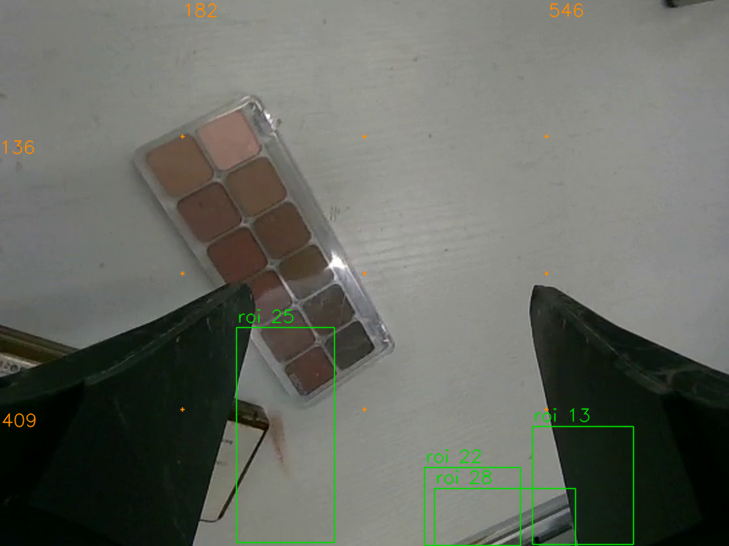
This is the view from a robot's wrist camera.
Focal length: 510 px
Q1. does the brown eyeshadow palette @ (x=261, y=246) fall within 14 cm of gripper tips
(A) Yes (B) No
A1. A

